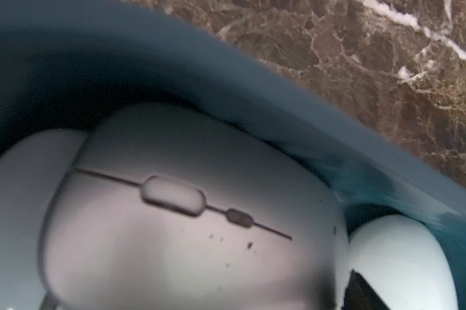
Prompt: how far in front of the tool tip is the white mouse located at (395, 250), along the approach
Roughly is fine.
Response: ~0.02 meters.

Prompt: what's the side-to-side gap from the fingers to the white mouse located at (395, 250)
Roughly is fine.
Response: Right by 0.06 meters.

